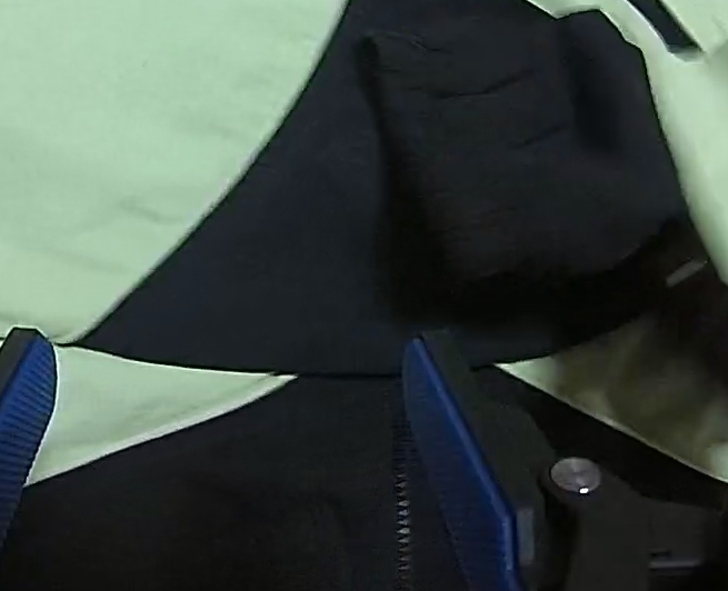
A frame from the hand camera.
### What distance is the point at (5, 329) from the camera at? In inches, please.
8.0 inches.

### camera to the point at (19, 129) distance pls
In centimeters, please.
21.9 centimeters.

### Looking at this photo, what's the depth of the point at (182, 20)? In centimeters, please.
25.5 centimeters.

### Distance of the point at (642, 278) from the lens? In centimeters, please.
28.8 centimeters.

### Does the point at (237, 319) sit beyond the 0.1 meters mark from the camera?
Yep.

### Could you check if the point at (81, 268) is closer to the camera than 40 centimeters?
Yep.

